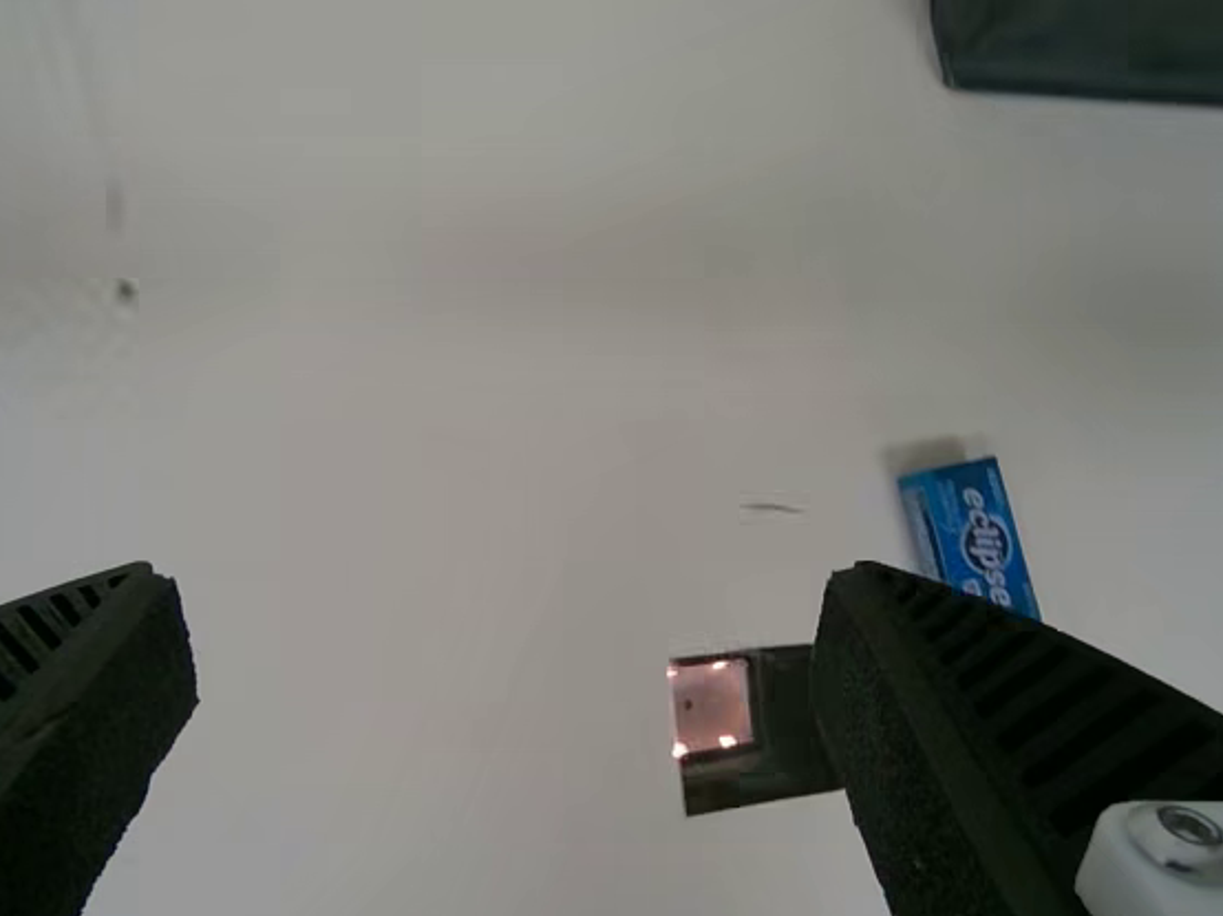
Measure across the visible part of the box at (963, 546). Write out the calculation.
True size ≈ 3.9 cm
Endpoints: (917, 559), (1015, 533)
Apparent size = √((1015 - 917)² + (559 - 533)²) = 101 px
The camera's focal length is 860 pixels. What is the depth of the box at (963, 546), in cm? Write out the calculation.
Depth = focal length · true size / apparent size = 860 · 3.9 / 101 = 33.2 cm
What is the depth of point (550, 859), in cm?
31.3
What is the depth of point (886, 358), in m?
0.37
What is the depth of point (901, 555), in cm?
36.3
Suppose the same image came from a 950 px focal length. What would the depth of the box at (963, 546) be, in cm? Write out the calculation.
Depth = focal length · true size / apparent size = 950 · 3.9 / 101 = 36.7 cm
